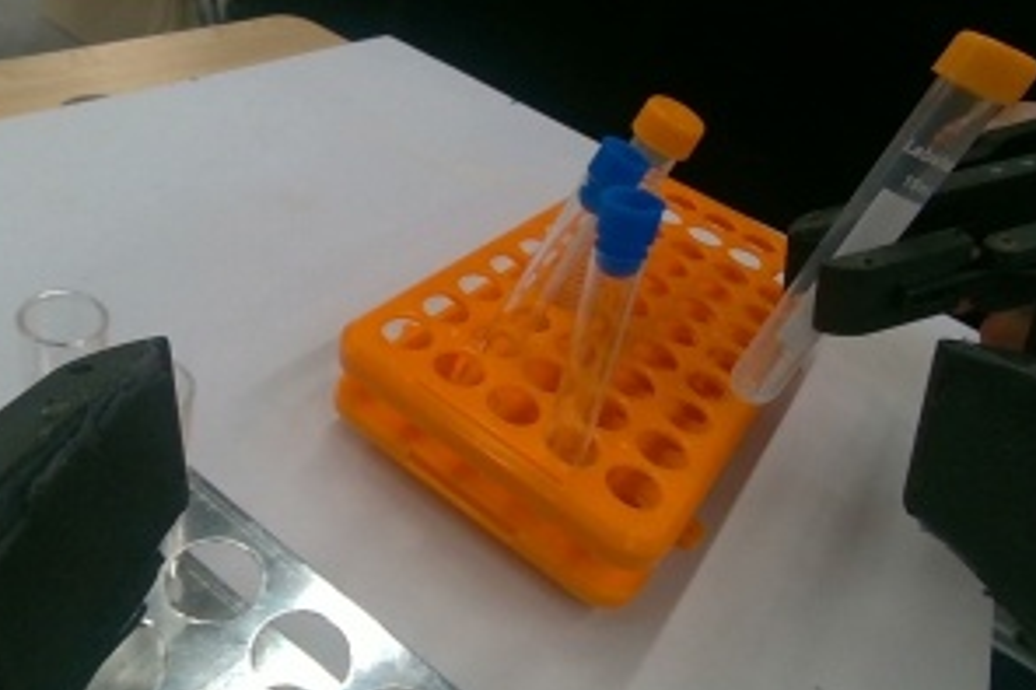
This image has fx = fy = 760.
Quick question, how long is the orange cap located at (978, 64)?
That's around 2 cm.

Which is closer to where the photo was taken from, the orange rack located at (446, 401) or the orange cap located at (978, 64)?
I'd say the orange cap.

